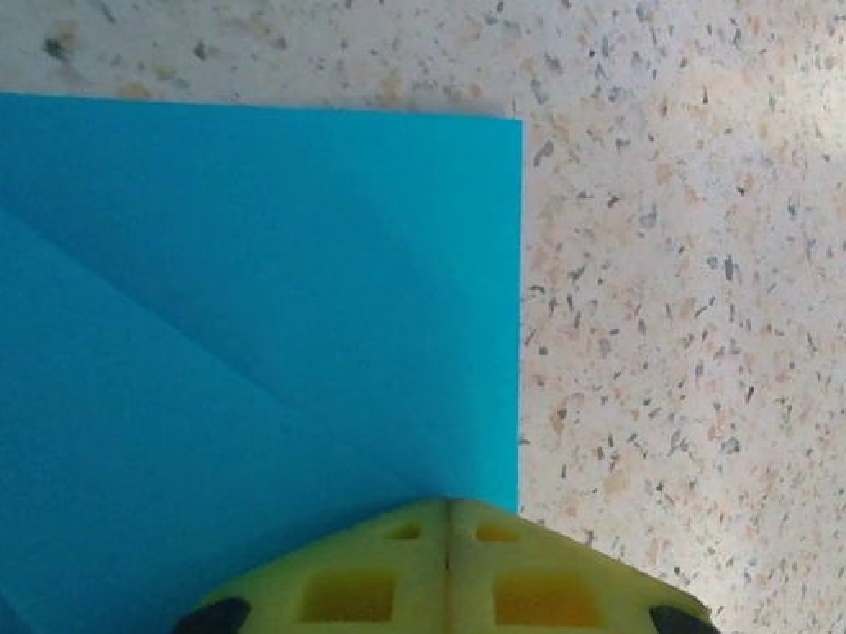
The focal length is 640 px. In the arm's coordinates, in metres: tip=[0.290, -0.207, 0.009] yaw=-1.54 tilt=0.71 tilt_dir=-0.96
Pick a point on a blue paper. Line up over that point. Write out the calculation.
Blue paper: pixel (217, 331)
Spot straight below the gripper: (440, 532)
Offset right in the image ≈ -0.032 m
Offset up in the image ≈ 0.033 m
Image right, in the arm's axes = (cos(yaw), sin(yaw)) = (cos(-1.54), sin(-1.54)) = (0.031, -1.000)
Image up, in the arm's axes = (-sin(yaw), cos(yaw)) = (1.000, 0.031)
Move = offset right * image right + offset up * image up = -0.032 * (0.031, -1.000) + 0.033 * (1.000, 0.031) = (0.032, 0.033) m
New position = tip + move = (0.290, -0.207) + (0.032, 0.033) = (0.322, -0.174) m
Length of the move = sqrt(0.032^2 + 0.033^2) = 0.046 m
Lined up before moving (within 0.02 m)? 0.046 >= 0.02, so no
